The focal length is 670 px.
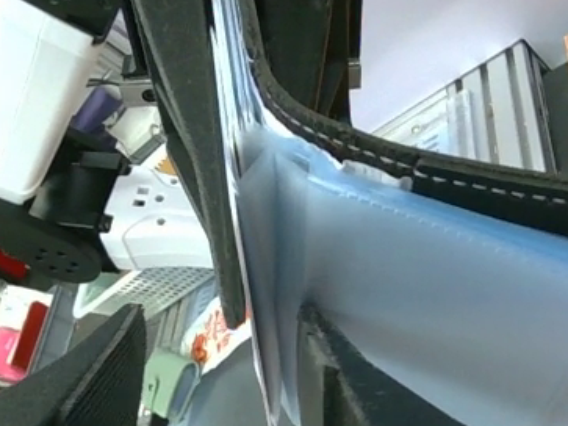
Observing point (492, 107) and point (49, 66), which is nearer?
point (49, 66)

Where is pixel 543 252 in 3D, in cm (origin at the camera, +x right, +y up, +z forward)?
(4.6, -0.7, 12.1)

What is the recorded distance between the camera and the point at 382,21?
27.02 inches

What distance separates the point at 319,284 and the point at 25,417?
0.227ft

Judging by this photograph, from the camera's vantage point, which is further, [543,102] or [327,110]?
[543,102]

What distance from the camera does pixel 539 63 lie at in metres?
0.682

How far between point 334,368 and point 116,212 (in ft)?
1.236

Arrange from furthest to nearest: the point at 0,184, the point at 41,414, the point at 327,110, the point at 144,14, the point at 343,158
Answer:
the point at 0,184, the point at 327,110, the point at 144,14, the point at 343,158, the point at 41,414

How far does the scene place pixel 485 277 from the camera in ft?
0.402

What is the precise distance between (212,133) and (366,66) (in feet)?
1.935

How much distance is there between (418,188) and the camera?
0.121 metres

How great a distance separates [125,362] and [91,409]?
0.103ft

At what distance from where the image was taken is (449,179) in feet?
0.391

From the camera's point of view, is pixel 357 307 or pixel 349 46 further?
pixel 349 46

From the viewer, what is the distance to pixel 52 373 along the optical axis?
9.8cm

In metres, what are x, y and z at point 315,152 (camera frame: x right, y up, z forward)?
(0.006, 0.011, 0.128)

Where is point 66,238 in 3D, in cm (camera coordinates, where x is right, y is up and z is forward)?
(-14.7, -1.8, 44.8)

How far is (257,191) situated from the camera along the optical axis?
0.136 m

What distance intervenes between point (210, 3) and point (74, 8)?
0.492 feet

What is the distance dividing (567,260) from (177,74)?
0.098 metres

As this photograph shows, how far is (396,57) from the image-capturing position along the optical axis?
71.9 cm

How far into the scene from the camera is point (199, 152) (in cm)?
16.6

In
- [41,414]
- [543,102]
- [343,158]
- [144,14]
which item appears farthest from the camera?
[543,102]
